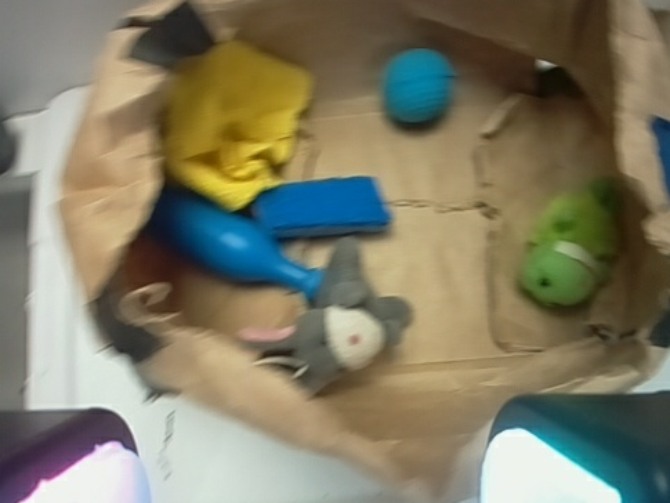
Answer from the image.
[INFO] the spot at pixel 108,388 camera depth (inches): 9.8
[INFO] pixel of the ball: 417,86
